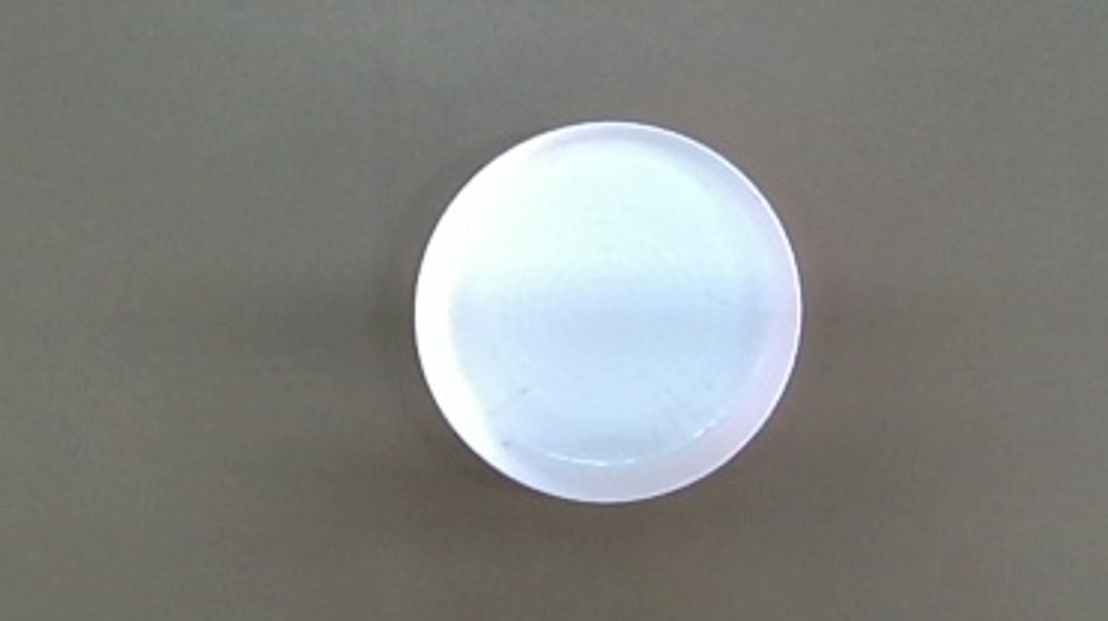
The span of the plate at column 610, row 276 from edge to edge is 18.4 centimeters.
